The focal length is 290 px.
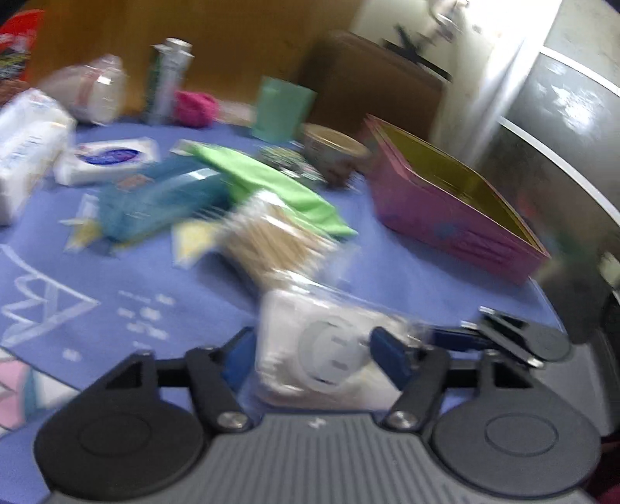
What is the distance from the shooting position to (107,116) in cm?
27.7

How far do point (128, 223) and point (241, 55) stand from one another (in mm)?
406

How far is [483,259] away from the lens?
13.44 inches

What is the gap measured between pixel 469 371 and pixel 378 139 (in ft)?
1.25

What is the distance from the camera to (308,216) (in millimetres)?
227

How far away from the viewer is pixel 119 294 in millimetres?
137

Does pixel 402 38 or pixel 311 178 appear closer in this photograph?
pixel 311 178

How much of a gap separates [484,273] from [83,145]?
0.50 meters

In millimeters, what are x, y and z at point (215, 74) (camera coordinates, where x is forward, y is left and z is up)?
(398, 177, 332)

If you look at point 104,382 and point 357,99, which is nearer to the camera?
point 104,382

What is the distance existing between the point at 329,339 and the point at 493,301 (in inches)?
10.19

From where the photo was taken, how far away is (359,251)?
258 millimetres

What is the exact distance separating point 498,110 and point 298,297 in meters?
0.79

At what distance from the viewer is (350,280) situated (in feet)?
0.73

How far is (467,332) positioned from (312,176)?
20.7 centimetres

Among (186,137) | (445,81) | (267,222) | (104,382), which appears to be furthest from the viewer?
(445,81)

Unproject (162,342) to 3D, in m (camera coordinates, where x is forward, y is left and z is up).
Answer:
(0.131, 0.080, -0.039)

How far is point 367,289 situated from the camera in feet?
0.73

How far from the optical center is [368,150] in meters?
0.42

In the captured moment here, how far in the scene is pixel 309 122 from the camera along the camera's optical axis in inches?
19.78

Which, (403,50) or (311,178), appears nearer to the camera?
(311,178)

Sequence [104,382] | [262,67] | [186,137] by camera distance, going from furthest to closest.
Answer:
[262,67] → [186,137] → [104,382]

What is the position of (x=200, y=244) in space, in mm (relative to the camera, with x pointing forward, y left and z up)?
(191, 82, 15)
